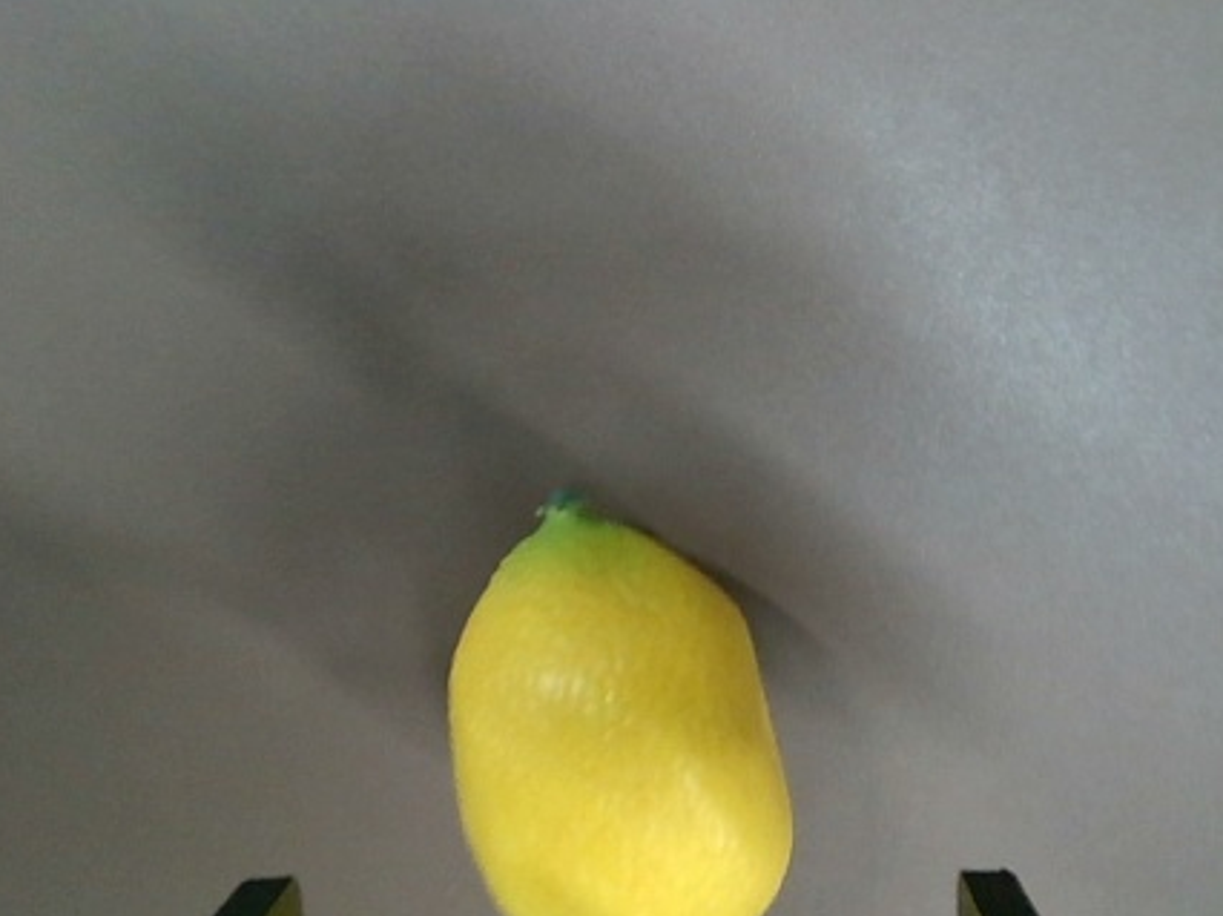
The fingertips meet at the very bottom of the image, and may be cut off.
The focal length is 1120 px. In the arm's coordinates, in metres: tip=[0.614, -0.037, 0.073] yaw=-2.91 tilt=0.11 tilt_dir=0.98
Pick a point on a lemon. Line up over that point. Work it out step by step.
Lemon: pixel (624, 753)
Going straight down, the gripper lands at: (653, 812)
Error right in the picture ≈ -0.005 m
Error up in the picture ≈ 0.010 m
Picture right, in the arm's axes = (cos(yaw), sin(yaw)) = (cos(-2.91), sin(-2.91)) = (-0.973, -0.230)
Picture up, in the arm's axes = (-sin(yaw), cos(yaw)) = (0.230, -0.973)
Move = error right * picture right + error up * picture up = -0.005 * (-0.973, -0.230) + 0.010 * (0.230, -0.973) = (0.007, -0.009) m
New position = tip + move = (0.614, -0.037) + (0.007, -0.009) = (0.621, -0.046) m
Distance to move = sqrt(0.007^2 + (-0.009)^2) = 0.011 m
Already lined up (within 0.02 m)? 0.011 < 0.02, so yes
